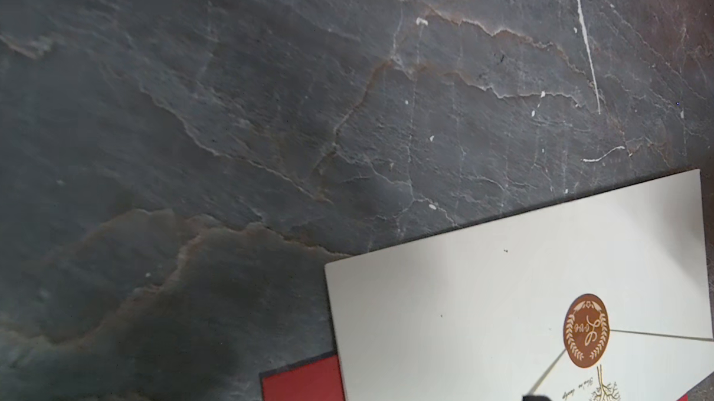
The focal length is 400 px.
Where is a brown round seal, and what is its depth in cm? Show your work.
Pixel: (585, 322)
Edge pixels: (586, 294), (586, 367)
Size in pixels = 367 - 294 = 73 px
Actual size ≈ 3.2 cm
Depth = focal length · actual size / size in pixels = 400 · 3.2 / 73 = 17.5 cm
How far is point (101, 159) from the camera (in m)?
0.093
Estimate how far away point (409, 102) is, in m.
0.134
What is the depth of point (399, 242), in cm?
13.4
